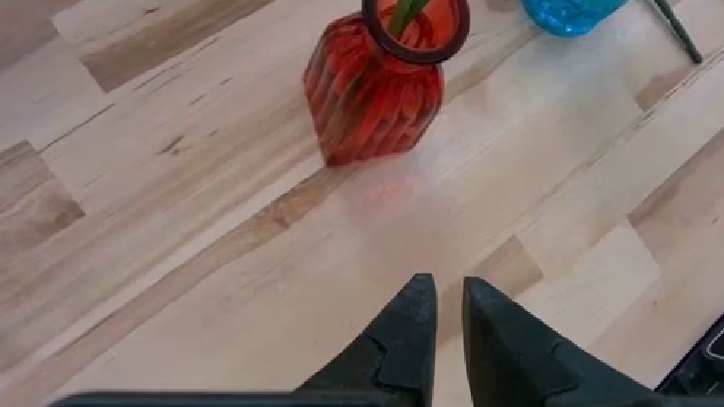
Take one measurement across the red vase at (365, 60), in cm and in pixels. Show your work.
Actual size ~ 5.6 cm
Edge pixels: (321, 38), (442, 98)
Apparent size = sqrt((442 - 321)**2 + (98 - 38)**2) = 135 px
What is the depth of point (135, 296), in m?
0.223
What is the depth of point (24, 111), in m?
0.218
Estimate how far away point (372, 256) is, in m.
0.255
